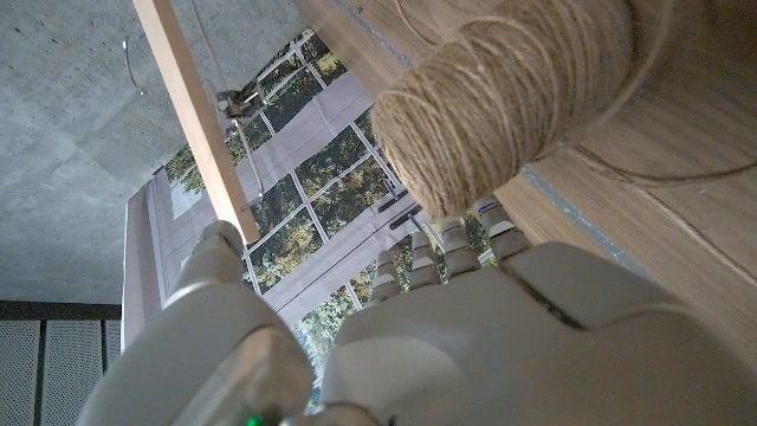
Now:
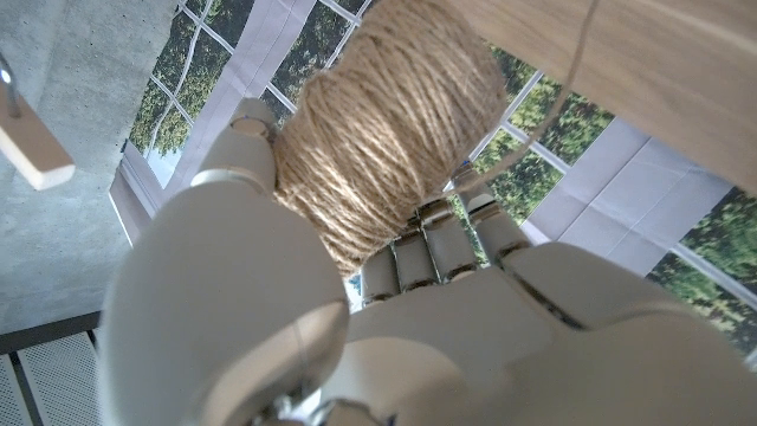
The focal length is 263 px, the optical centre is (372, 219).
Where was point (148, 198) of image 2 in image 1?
[158, 223]
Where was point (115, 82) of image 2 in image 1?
[174, 122]
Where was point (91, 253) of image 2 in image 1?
[85, 248]
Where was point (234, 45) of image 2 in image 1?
[276, 131]
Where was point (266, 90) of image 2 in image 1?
[288, 175]
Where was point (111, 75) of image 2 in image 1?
[173, 117]
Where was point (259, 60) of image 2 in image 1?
[291, 150]
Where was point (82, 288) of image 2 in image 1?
[59, 276]
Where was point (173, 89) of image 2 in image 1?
hidden
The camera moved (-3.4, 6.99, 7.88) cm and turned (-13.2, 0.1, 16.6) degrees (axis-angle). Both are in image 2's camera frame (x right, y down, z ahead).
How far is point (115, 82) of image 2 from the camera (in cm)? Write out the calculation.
Same point in image 1: (174, 122)
Lens distortion: small, but non-square pixels can throw off triangulation
Depth by eye ≈ 77.7 cm
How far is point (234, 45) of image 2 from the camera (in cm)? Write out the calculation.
Same point in image 1: (276, 131)
Lens distortion: small, but non-square pixels can throw off triangulation
Depth by eye ≈ 64.0 cm
